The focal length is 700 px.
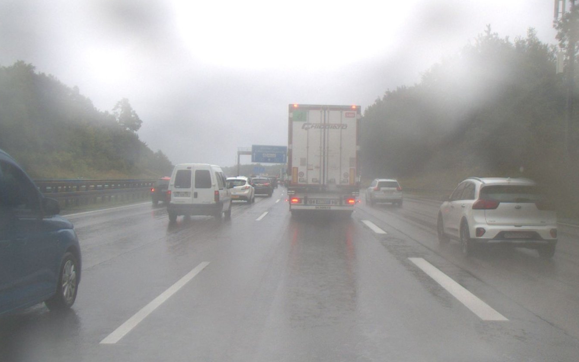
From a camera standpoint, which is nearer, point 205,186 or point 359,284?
point 205,186

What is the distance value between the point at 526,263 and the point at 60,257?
803 cm

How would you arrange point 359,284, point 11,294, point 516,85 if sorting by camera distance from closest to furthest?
point 11,294, point 359,284, point 516,85

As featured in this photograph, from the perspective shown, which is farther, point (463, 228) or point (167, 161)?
point (167, 161)

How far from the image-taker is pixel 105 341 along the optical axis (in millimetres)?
6501

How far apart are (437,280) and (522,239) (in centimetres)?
250

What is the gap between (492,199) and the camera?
1249 cm

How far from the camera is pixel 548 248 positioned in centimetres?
1230

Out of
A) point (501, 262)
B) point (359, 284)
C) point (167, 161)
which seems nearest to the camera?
point (501, 262)

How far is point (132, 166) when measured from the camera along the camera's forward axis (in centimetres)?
2290

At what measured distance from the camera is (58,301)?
7.71m

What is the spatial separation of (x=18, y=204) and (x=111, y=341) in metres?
1.53

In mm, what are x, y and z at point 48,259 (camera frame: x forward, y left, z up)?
(7327, 2458, -769)

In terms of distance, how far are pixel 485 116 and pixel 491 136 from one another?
2.02 metres

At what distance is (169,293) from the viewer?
9168 millimetres

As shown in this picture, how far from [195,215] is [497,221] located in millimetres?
13165

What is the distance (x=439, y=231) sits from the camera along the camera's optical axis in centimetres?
1258

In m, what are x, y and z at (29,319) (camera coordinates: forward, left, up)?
(7.48, 2.71, -1.38)

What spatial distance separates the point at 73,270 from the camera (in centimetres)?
819

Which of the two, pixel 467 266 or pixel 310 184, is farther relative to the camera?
pixel 310 184

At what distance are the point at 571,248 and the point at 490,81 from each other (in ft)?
204

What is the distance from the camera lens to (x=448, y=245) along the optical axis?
12.5 m

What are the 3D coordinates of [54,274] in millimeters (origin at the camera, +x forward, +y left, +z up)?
(7391, 2418, -918)
